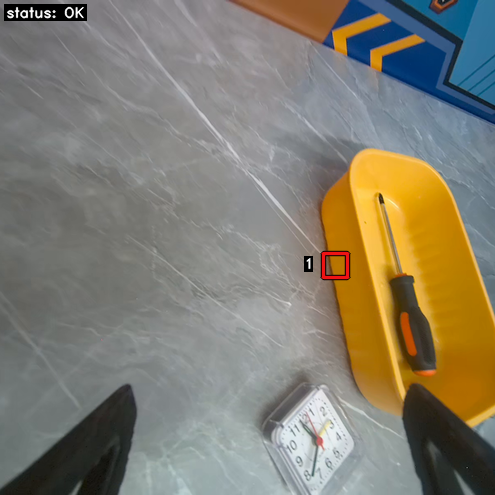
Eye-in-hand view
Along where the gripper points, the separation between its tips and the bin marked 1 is 18.2 cm.
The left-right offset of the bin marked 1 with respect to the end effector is 6.6 cm to the right.
